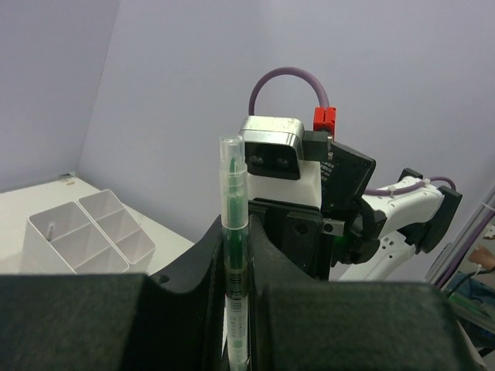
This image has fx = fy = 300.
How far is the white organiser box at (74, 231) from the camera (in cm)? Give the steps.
True size ~ 21.3 cm
Endpoints: (25, 231), (144, 231)
Apparent size = 144 - 25 = 119 px
Distance = focal length * true size / apparent size = 300 * 21.3 / 119 = 53.7 cm
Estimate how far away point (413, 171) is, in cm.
50.7
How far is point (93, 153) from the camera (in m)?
0.921
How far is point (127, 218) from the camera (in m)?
0.632
